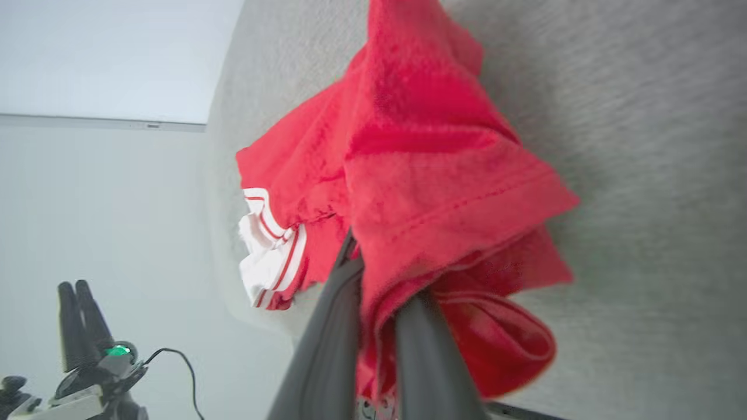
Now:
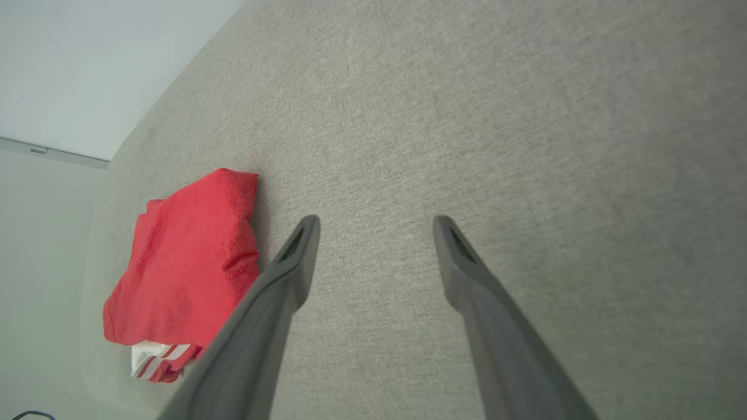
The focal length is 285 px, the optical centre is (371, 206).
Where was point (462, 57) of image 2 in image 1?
out of view
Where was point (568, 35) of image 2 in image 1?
out of view
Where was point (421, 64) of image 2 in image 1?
out of view
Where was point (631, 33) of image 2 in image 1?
out of view
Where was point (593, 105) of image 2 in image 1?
out of view
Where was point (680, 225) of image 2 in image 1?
out of view
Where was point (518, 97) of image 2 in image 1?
out of view
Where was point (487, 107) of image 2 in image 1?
out of view
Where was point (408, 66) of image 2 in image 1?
out of view
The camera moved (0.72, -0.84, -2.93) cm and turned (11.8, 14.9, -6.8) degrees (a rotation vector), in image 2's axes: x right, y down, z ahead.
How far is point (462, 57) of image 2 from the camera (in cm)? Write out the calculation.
Match in image 1: out of view, so can't triangulate
Depth ≈ 16.0 cm
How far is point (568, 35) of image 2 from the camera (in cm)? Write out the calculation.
Match in image 1: out of view, so can't triangulate
Depth ≈ 13.5 cm
